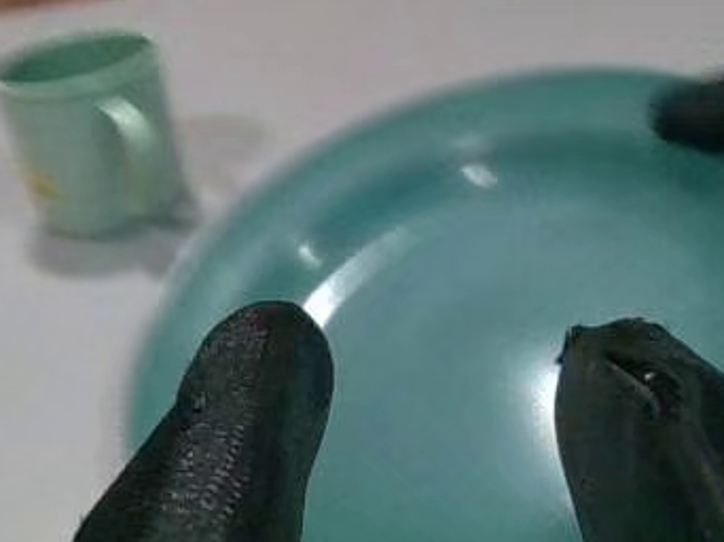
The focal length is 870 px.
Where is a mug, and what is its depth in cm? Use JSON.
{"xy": [81, 94], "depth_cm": 38.6}
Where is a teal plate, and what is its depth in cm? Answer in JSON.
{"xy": [511, 210], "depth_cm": 30.7}
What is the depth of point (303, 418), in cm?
8.1
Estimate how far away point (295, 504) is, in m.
0.072
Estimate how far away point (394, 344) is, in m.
0.278
